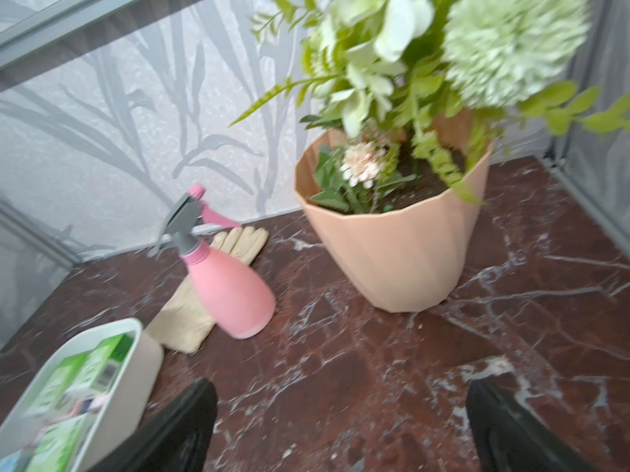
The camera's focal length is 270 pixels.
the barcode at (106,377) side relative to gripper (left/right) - left
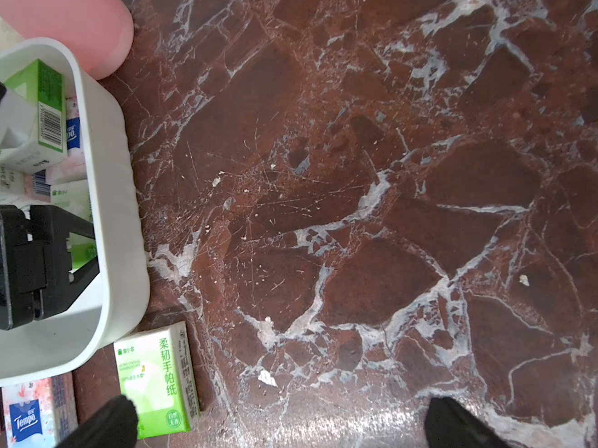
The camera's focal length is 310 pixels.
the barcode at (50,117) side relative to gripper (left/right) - left
